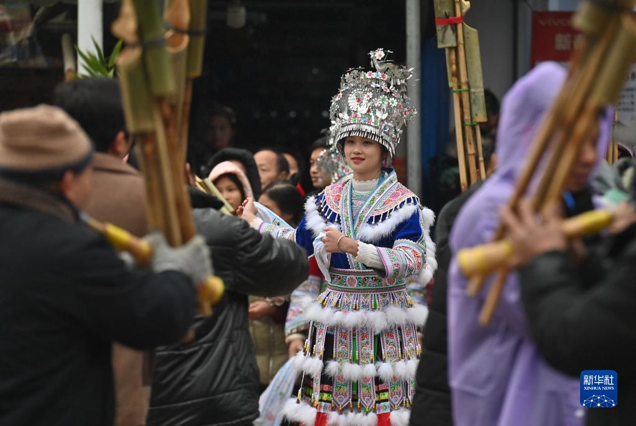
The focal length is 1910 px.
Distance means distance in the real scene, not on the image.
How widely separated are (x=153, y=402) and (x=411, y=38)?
765cm

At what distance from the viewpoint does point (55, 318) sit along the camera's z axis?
4910 millimetres

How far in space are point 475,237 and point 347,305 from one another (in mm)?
4849

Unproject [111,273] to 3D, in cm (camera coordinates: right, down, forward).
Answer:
(-52, 15, 483)

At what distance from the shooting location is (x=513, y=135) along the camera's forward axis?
195 inches

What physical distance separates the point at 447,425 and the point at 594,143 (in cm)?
245

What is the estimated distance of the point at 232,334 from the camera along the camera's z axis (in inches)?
295

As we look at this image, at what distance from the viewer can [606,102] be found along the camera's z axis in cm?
425

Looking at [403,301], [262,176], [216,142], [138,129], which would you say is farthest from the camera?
[216,142]

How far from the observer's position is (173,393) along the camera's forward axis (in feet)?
24.0

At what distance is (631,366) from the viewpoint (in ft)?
14.9

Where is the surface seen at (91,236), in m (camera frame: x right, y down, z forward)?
(-0.58, 0.06, 4.88)

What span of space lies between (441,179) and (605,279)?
1146 centimetres

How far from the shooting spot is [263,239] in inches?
273

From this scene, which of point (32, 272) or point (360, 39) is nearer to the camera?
point (32, 272)

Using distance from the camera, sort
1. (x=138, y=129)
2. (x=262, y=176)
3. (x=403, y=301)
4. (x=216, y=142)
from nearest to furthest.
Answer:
1. (x=138, y=129)
2. (x=403, y=301)
3. (x=262, y=176)
4. (x=216, y=142)

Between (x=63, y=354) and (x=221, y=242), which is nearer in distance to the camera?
(x=63, y=354)

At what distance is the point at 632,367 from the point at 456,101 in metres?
4.49

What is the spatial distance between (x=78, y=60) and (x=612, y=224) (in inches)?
383

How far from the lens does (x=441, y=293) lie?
694cm

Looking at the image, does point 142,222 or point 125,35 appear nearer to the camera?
point 125,35

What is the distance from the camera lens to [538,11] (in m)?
16.8

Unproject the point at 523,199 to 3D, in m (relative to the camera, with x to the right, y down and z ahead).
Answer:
(0.48, -0.03, 4.49)
